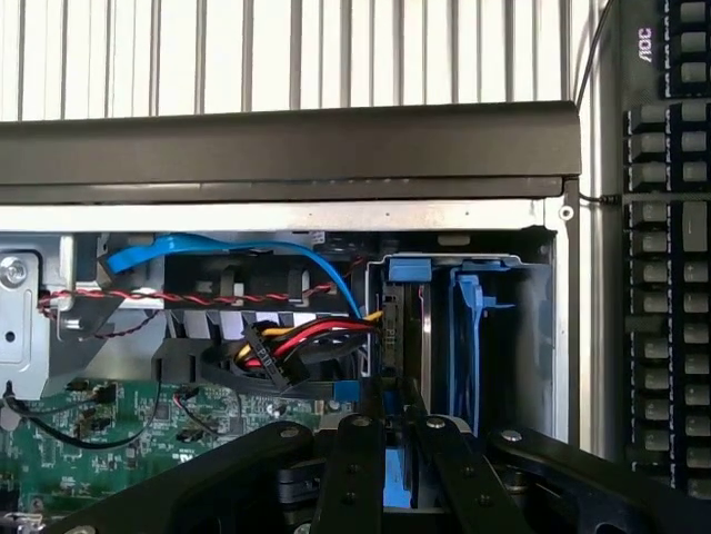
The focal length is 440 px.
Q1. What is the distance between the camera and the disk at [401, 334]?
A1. approx. 0.175 meters

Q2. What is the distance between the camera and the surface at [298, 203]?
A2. approx. 0.161 meters

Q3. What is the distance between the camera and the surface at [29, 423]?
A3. approx. 0.340 meters

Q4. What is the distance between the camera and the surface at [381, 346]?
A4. approx. 0.177 meters

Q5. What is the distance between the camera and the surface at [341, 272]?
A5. approx. 0.220 meters

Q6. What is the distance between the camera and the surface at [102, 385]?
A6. approx. 0.333 meters

